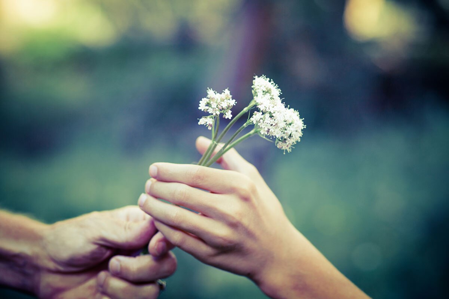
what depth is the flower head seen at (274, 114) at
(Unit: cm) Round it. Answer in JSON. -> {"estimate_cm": 25}
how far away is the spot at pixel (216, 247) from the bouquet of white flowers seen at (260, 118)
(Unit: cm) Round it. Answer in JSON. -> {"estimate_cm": 11}
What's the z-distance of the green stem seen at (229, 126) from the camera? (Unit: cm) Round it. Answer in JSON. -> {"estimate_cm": 27}
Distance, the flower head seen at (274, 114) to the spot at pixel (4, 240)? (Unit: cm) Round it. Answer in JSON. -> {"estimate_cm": 35}
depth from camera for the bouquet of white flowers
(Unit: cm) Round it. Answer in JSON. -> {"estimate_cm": 26}
